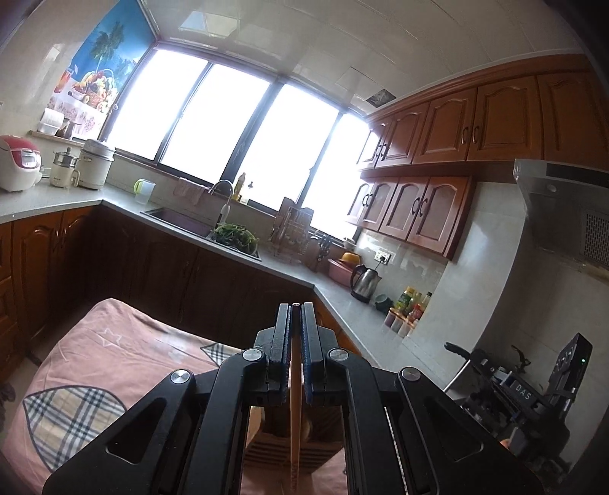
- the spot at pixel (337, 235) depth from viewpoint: 2.18 m
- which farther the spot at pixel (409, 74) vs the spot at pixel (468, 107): the spot at pixel (409, 74)
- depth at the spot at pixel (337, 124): 1.97 m
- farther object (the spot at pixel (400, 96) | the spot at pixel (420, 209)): the spot at pixel (400, 96)
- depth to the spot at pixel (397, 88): 1.27 m
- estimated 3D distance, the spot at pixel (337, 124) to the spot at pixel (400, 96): 0.74 m
